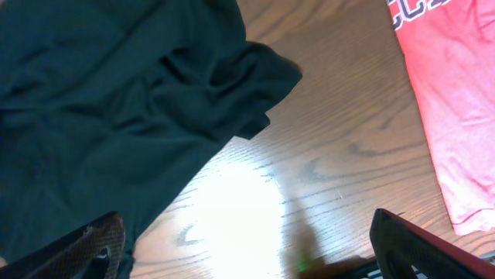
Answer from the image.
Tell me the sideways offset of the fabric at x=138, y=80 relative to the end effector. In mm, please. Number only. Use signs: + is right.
-152
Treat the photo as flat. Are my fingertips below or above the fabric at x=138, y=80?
below
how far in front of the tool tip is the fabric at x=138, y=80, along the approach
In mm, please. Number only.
278
